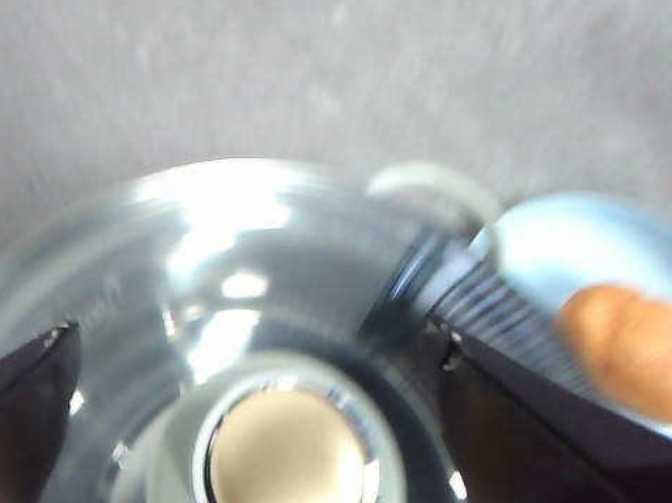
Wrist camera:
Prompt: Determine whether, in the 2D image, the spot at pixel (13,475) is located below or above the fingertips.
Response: below

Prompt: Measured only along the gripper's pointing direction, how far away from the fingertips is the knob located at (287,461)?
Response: 1.3 cm

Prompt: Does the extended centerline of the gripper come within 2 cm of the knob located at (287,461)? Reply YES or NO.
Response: NO

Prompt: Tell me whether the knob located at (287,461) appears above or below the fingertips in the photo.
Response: below

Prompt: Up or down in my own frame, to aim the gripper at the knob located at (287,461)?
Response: down

